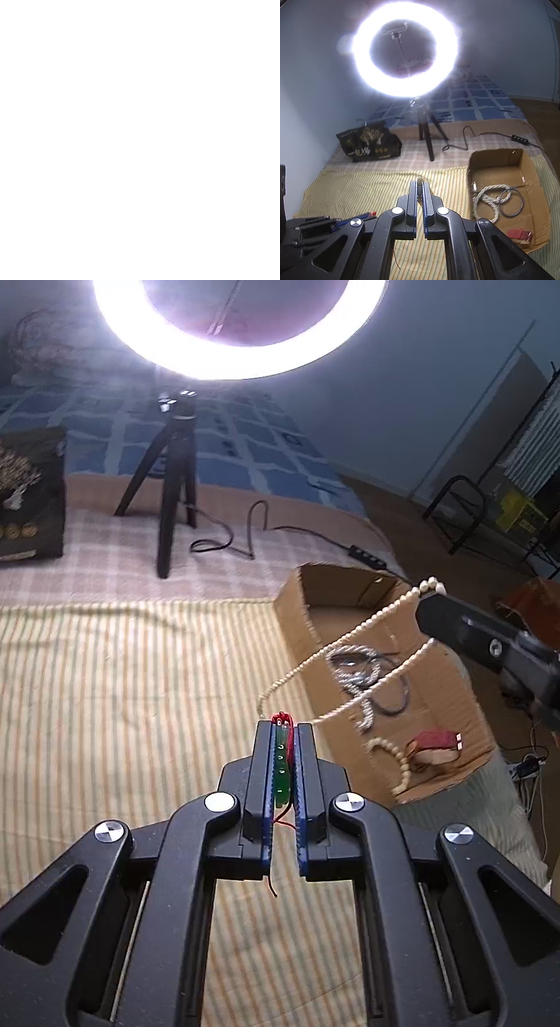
Check whether the distance from the camera to the spot at pixel (x=370, y=142) exceeds 100 centimeters.
A: Yes B: No
B
Tell me the distance from the viewpoint to the box at (x=497, y=155).
A: 14 centimeters B: 32 centimeters
B
How far off is the spot at pixel (x=430, y=112) from whoever took this picture?
A: 43 centimeters B: 61 centimeters
A
